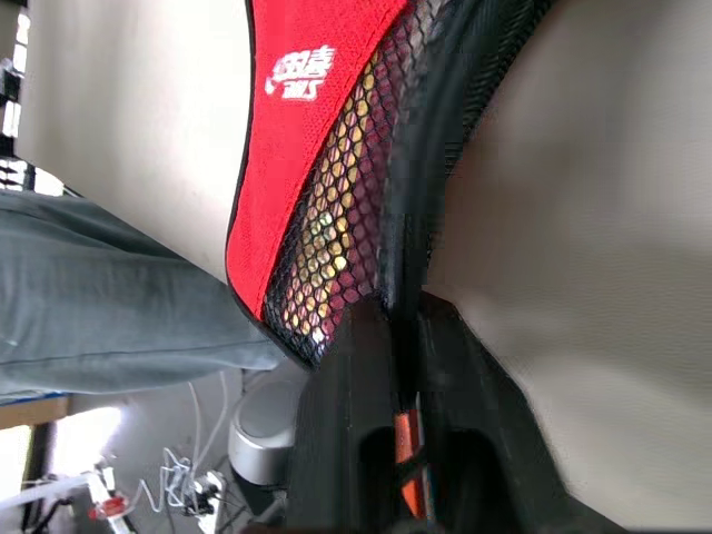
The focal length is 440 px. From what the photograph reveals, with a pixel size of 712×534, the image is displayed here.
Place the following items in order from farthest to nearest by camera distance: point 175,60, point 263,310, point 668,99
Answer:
point 175,60 → point 263,310 → point 668,99

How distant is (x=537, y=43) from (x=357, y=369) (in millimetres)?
89

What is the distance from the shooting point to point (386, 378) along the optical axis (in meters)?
0.07

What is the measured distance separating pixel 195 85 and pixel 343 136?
0.474ft

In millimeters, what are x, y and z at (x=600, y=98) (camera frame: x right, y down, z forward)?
(55, -38, 97)

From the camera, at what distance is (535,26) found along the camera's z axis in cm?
10.4

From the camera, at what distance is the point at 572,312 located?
0.10m

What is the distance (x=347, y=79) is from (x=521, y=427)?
0.10m

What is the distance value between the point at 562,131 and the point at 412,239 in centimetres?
5.3

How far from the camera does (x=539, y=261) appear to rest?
0.11 metres

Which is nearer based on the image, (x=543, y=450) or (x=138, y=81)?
(x=543, y=450)

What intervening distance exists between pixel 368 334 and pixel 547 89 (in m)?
0.07

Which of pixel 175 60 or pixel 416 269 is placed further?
pixel 175 60

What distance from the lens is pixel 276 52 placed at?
0.16m

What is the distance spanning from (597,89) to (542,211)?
2.9 cm

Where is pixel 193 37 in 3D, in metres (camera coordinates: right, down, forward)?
(-0.083, -0.121, 0.229)

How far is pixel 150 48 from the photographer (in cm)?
26.7

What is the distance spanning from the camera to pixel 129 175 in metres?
0.30

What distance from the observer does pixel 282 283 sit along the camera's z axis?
0.14 m

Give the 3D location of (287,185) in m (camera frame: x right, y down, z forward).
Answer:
(-0.021, -0.027, 0.144)

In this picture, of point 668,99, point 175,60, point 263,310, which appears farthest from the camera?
point 175,60

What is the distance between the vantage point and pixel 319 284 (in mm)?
116

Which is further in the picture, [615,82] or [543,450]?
[615,82]
